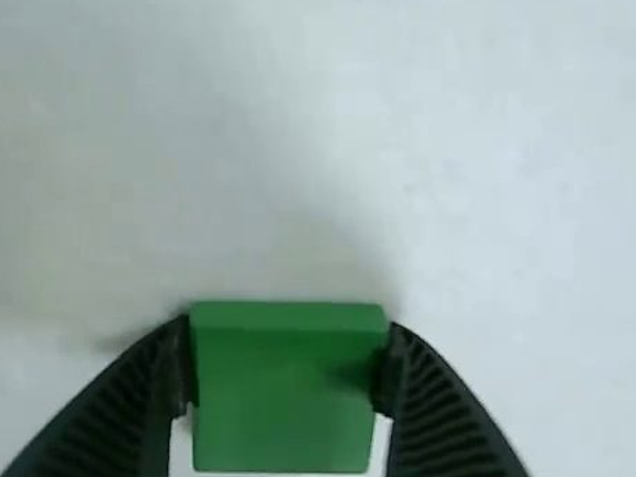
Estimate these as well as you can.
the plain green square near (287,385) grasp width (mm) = 37
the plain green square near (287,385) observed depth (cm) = 13
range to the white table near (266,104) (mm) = 112
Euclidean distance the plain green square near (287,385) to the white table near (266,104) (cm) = 6
